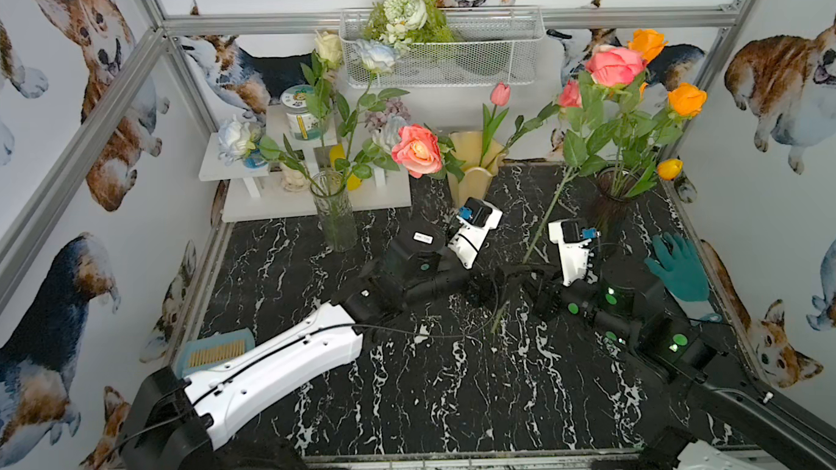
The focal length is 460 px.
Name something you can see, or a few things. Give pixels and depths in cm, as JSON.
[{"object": "orange tulip", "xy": [668, 170], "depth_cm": 80.7}, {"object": "pink tulip", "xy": [499, 94], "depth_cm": 90.5}, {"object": "clear ribbed glass vase", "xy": [339, 229], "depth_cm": 101.1}, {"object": "green fern white flower bouquet", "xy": [410, 15], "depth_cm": 78.9}, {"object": "white tiered shelf", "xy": [301, 161], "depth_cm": 109.7}, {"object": "small glass jar under shelf", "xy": [291, 181], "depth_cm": 118.0}]
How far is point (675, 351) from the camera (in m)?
0.54
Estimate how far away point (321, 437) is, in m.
0.81
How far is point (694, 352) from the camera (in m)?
0.54
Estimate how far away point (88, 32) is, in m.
0.75
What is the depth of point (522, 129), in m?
0.92
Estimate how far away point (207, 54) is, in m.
1.01
